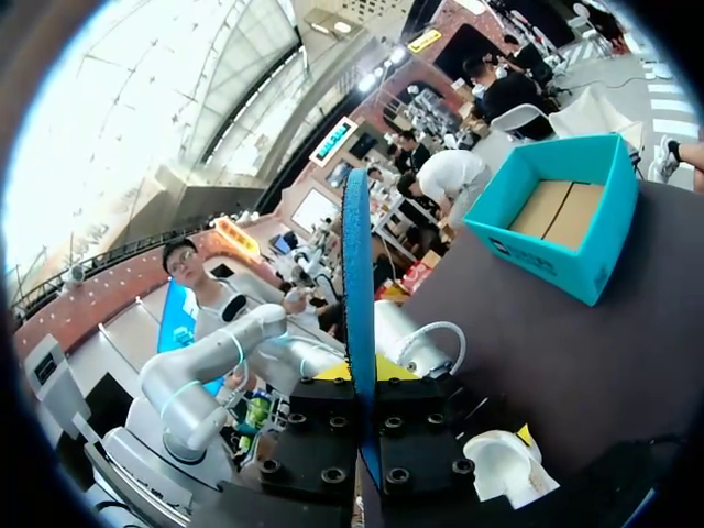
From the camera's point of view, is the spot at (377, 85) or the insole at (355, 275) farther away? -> the spot at (377, 85)
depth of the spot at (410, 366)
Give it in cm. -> 34 cm
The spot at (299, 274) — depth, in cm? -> 307 cm
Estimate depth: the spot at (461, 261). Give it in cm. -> 71 cm
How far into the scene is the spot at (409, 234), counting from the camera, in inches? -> 108 in
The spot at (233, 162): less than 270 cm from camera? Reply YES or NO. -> NO
